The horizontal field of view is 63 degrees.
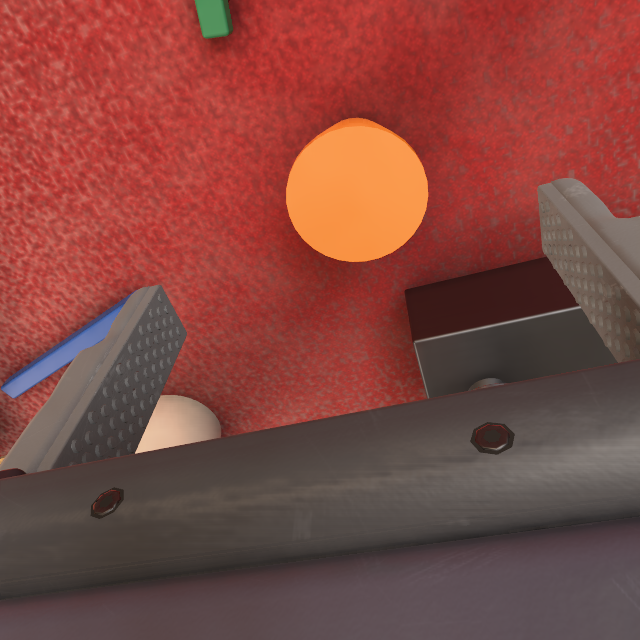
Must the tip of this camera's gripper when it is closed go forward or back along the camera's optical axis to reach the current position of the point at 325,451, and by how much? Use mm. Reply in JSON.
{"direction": "back", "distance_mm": 89}

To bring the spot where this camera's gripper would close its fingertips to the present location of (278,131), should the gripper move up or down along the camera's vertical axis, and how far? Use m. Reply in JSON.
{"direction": "up", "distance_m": 0.092}

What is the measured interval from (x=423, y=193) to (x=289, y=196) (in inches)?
2.52

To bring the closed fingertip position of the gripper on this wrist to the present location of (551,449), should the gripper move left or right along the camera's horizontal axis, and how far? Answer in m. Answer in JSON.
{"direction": "right", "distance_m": 0.018}

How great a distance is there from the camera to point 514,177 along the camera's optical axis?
0.307 metres

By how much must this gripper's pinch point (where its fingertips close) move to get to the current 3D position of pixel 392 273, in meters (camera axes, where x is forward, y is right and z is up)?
(0.192, 0.041, 0.015)

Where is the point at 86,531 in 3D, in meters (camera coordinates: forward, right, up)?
(0.067, -0.030, -0.027)

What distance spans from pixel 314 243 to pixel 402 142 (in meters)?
0.065

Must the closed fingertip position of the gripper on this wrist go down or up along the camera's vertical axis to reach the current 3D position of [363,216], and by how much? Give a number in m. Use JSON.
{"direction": "up", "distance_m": 0.035}

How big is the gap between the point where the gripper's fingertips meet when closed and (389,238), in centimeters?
11.4

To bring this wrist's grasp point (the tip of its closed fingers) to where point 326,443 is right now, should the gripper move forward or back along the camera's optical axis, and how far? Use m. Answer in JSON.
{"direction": "back", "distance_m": 0.088}

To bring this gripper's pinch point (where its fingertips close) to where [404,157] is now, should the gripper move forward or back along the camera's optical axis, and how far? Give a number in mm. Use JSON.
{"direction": "forward", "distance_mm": 84}

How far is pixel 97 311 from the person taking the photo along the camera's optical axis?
376 mm

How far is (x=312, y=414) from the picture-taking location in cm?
42.5

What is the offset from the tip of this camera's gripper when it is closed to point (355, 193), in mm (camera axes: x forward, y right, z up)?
(95, 10, 45)

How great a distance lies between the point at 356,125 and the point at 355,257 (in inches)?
2.57

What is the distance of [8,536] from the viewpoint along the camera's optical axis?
71 mm

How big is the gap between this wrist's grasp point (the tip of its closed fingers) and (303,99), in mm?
171

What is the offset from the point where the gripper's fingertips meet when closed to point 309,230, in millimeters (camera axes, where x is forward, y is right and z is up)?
(107, -12, 29)

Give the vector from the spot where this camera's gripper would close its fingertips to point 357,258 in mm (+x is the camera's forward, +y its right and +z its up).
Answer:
(114, 12, 16)
